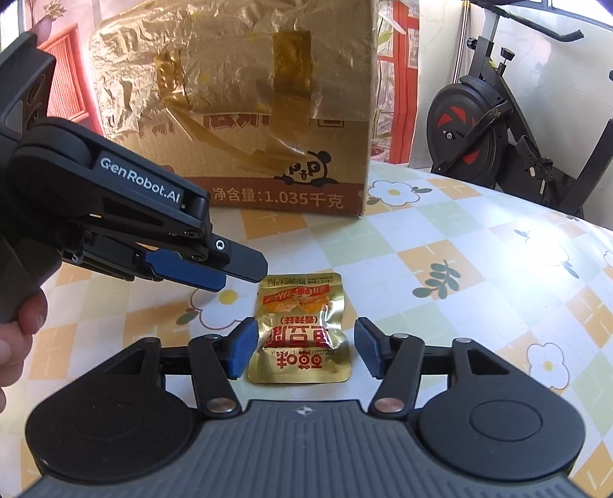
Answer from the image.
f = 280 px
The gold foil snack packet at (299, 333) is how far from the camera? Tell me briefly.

The depth is 13.9 cm.

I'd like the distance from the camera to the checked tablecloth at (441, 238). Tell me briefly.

The camera is 23.4 cm from the checked tablecloth at (441, 238).

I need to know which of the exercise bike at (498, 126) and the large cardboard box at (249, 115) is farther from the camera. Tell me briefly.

Looks like the exercise bike.

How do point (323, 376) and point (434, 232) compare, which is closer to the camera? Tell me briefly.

Point (323, 376) is in front.

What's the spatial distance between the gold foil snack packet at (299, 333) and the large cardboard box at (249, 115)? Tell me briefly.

roughly 17.6 cm

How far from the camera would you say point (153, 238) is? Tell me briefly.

Around 11.5 cm.

